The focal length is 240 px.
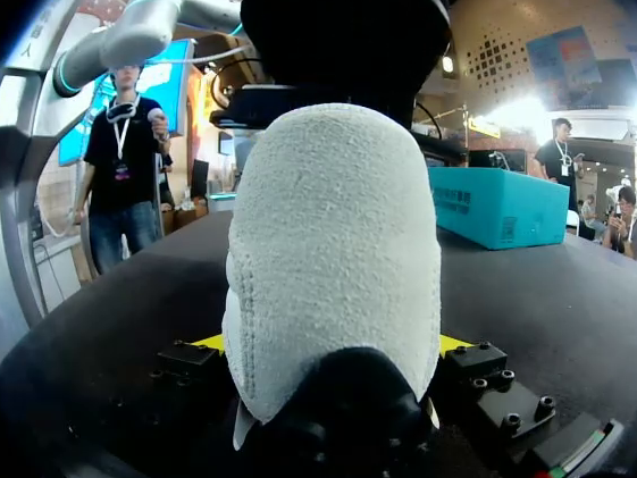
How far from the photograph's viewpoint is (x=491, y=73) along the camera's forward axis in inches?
143.15

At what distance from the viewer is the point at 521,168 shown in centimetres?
391.2

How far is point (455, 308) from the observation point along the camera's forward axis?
0.185m

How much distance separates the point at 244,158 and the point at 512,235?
190.4 cm

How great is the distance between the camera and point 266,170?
62 millimetres

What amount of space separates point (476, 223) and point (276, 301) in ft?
1.433

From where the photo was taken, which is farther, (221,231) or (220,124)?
(221,231)

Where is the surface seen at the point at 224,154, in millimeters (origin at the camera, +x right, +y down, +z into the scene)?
(-2365, -2093, 5382)

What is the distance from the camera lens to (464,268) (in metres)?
0.271

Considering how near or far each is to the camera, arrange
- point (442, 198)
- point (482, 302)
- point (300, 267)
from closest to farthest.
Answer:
point (300, 267) < point (482, 302) < point (442, 198)

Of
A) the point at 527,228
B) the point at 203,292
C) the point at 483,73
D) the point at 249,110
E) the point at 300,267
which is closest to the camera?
the point at 300,267

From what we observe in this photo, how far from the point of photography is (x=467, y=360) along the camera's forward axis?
6.2 centimetres

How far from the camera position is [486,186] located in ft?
1.097

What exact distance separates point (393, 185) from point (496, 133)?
6.526 metres

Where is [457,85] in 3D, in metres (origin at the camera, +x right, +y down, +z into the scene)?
(3.517, -4.053, 4.498)

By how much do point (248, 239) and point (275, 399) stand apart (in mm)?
43

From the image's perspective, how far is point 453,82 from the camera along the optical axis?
4.516 m

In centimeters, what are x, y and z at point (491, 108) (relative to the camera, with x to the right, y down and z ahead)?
(414.0, -326.1, 405.0)

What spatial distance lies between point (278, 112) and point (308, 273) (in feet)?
0.272

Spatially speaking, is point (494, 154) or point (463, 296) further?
point (494, 154)

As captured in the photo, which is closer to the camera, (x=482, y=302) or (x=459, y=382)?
(x=459, y=382)

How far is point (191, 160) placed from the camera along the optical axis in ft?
13.101

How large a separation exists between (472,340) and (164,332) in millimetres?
246
